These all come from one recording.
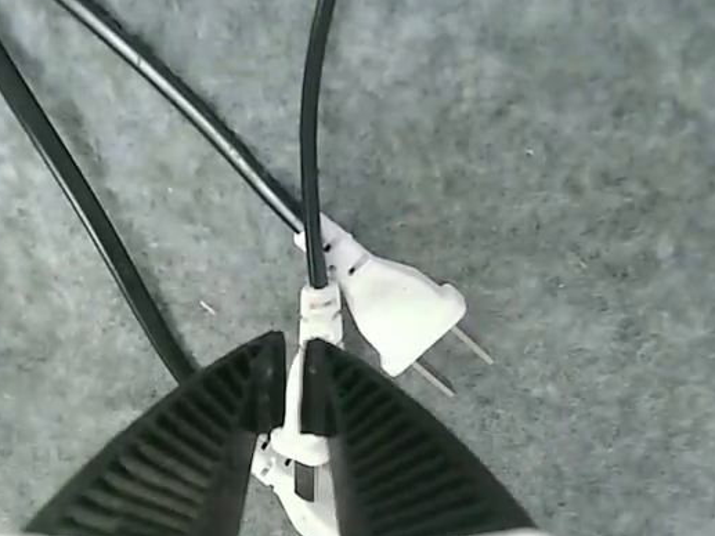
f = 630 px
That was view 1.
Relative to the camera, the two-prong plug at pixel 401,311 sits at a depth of 14 centimetres.
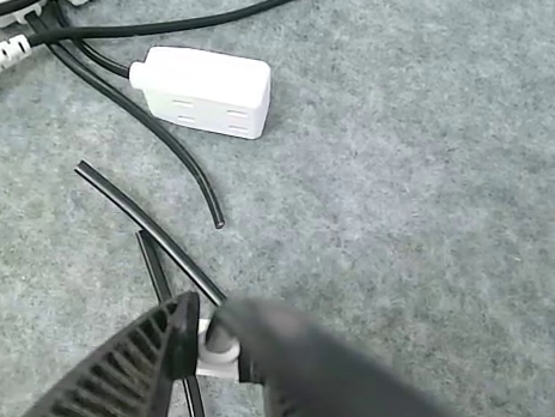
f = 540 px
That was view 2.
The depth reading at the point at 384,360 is 21 centimetres.
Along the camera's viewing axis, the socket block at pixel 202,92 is 21 centimetres out.
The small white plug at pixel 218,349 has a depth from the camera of 12 centimetres.
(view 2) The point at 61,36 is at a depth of 24 centimetres.
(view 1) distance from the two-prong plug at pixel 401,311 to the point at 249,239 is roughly 4 centimetres
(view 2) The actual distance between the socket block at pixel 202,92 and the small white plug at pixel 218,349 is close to 12 centimetres.
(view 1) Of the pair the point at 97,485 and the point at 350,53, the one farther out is the point at 350,53.
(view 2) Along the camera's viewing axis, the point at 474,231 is 23 centimetres out.
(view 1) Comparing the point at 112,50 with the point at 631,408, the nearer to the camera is the point at 112,50.
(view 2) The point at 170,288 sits 21 centimetres from the camera.
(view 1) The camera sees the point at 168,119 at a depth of 13 centimetres.
